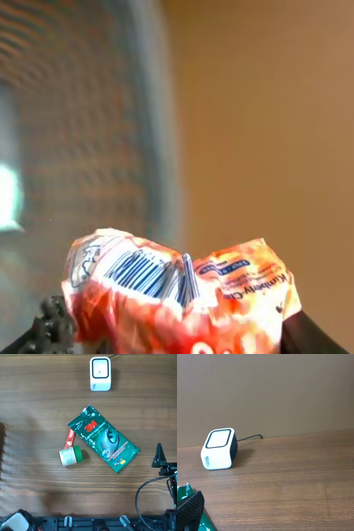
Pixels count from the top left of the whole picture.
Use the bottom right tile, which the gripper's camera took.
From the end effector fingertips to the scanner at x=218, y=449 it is 40.8 cm.
